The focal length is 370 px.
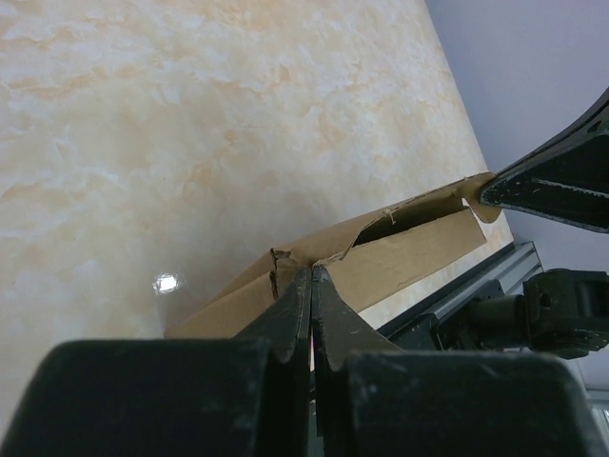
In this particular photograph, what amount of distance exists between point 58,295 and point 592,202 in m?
0.326

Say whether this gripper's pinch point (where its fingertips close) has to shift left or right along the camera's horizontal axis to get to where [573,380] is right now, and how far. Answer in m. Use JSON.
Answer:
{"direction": "right", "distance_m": 0.022}

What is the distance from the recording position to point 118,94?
0.263m

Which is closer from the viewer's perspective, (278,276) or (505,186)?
(278,276)

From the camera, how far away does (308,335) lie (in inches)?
3.32

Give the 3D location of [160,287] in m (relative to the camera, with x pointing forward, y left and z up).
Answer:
(0.248, 0.100, -0.039)

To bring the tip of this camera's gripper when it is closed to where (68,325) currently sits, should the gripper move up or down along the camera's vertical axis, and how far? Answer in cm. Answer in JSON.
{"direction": "down", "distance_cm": 3.6}

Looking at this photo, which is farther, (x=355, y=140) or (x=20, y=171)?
(x=355, y=140)

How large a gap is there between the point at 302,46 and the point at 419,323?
0.336 meters

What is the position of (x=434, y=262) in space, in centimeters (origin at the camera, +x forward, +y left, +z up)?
(22.8, -7.7, -2.0)

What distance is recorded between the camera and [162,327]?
0.242 metres

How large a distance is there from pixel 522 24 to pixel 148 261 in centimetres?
71.7

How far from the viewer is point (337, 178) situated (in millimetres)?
393

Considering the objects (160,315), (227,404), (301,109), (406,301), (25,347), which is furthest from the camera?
(406,301)

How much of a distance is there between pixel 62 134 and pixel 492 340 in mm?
470

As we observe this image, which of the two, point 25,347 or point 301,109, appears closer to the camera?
point 25,347

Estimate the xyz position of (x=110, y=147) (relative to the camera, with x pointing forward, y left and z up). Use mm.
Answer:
(250, 135, 56)

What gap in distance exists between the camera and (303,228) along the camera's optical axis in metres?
0.343

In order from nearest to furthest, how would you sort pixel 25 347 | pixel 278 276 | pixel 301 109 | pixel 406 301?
pixel 278 276, pixel 25 347, pixel 301 109, pixel 406 301

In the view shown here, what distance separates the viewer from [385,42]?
1.786ft

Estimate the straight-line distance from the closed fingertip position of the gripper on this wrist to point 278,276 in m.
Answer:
0.021

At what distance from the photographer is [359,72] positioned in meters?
0.474

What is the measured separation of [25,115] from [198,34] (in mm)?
161

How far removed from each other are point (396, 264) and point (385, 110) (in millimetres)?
344

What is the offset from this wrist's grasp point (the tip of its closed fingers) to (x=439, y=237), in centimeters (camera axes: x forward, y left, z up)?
(8.9, -8.2, 1.4)

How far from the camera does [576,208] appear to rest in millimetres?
239

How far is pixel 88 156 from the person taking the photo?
0.239 m
